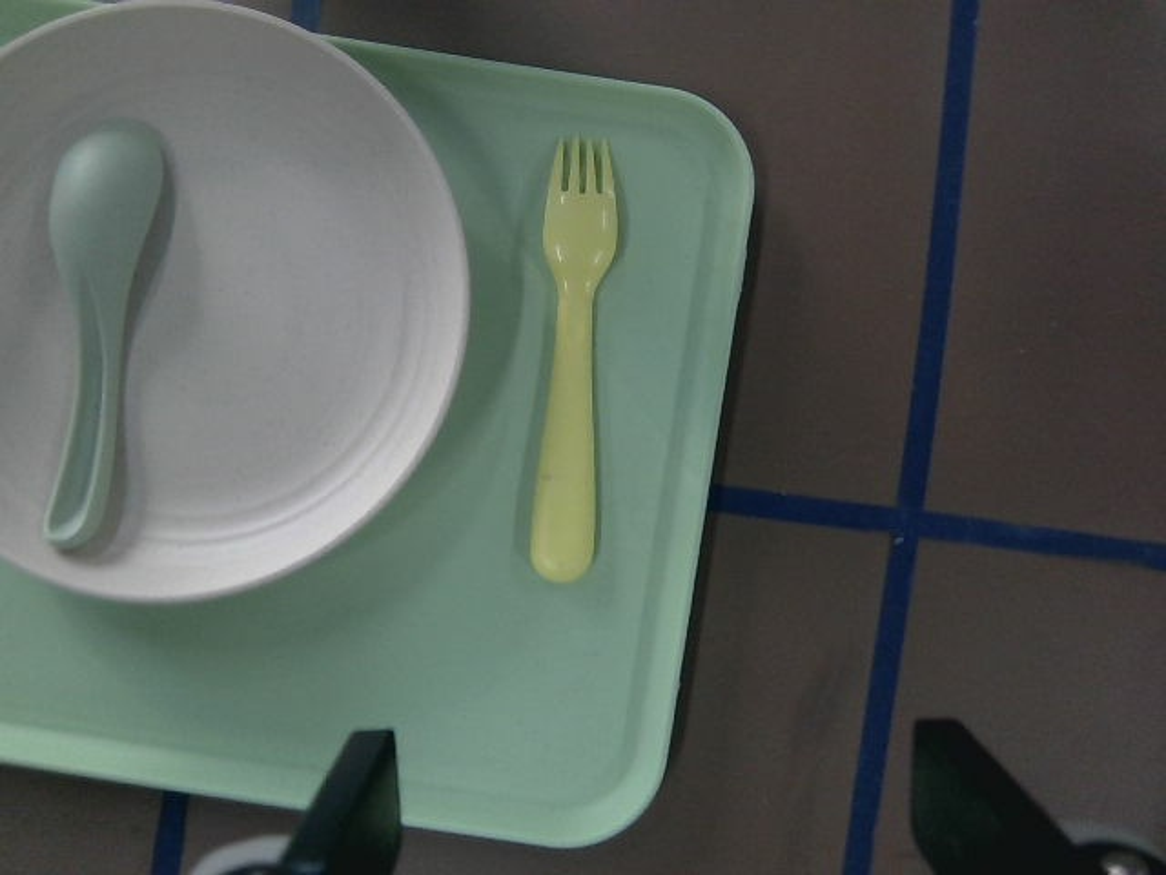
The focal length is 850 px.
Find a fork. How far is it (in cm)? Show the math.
Location: (569, 356)
Endpoints: (567, 582), (585, 140)
Apparent size = sqrt((585 - 567)^2 + (582 - 140)^2) = 442 px
Actual size: about 15.5 cm
Depth = focal length * actual size / apparent size = 850 * 15.5 / 442 = 29.8 cm
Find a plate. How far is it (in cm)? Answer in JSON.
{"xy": [274, 365], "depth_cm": 29.1}
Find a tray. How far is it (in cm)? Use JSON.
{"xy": [456, 693], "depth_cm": 29.3}
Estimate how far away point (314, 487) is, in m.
0.288
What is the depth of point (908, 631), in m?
0.296
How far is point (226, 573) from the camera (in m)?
0.276
